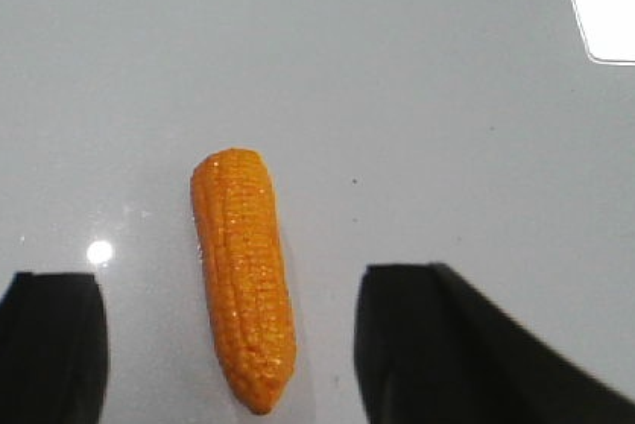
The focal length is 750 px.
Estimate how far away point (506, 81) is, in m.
0.475
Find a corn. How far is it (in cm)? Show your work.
Location: (234, 202)
Edge pixels: (226, 151), (265, 412)
Size in the image = √((265 - 226)² + (412 - 151)²) = 264 px
Physical size ≈ 13.0 cm
Distance = focal length · physical size / size in the image = 750 · 13.0 / 264 = 36.9 cm
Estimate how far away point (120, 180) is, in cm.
44.0
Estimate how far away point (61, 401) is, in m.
0.083
